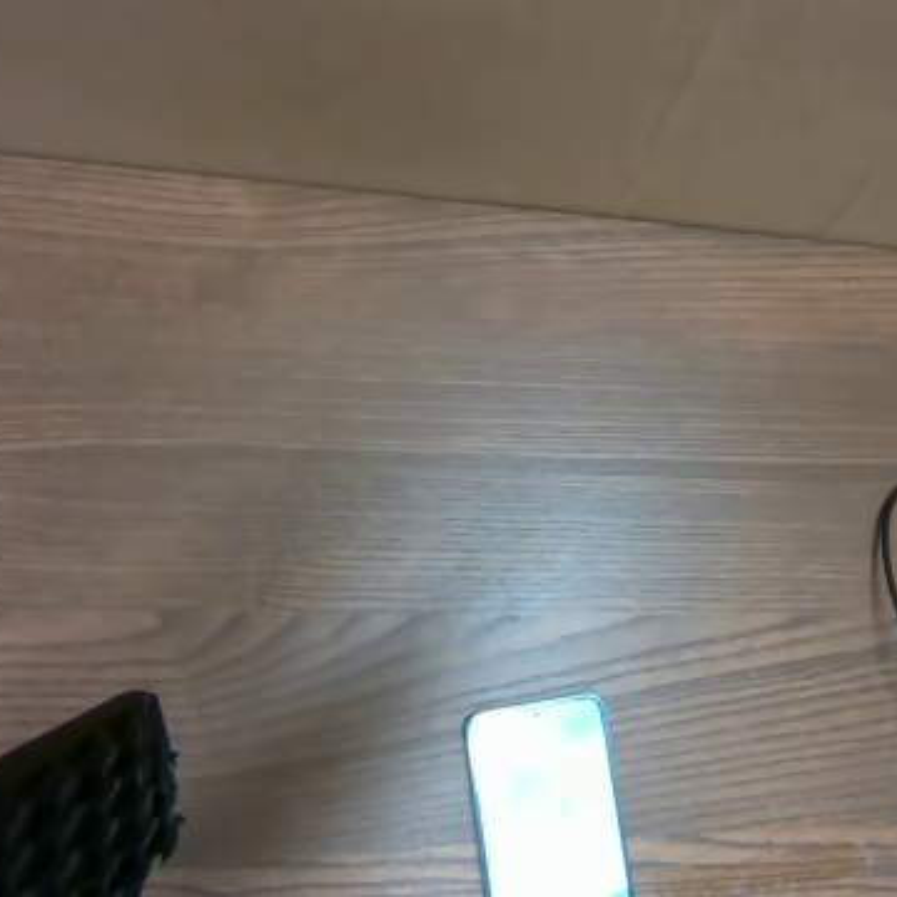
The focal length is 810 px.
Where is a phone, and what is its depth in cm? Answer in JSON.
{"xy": [551, 843], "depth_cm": 42.2}
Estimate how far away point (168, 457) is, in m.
0.436
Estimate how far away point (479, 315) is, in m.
0.496
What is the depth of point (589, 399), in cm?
49.7
